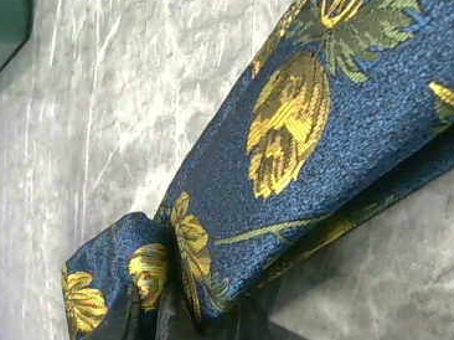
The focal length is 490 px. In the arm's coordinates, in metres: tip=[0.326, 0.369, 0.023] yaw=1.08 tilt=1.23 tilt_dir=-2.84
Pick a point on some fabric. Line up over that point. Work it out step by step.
Fabric: at (413, 52)
Where the gripper would land: (189, 292)
Gap right in the picture ≈ 0.088 m
Gap up in the picture ≈ 0.055 m
Picture right, in the arm's axes = (cos(yaw), sin(yaw)) = (cos(1.08), sin(1.08)) = (0.471, 0.882)
Picture up, in the arm's axes = (-sin(yaw), cos(yaw)) = (-0.882, 0.471)
Move = gap right × picture right + gap up × picture up = 0.088 × (0.471, 0.882) + 0.055 × (-0.882, 0.471) = (-0.007, 0.104) m
Target = tip + move = (0.326, 0.369) + (-0.007, 0.104) = (0.319, 0.473) m
Length of the move = √((-0.007)² + 0.104²) = 0.104 m
Lined up before the move (within 0.02 m)? 0.104 ≥ 0.02, so no
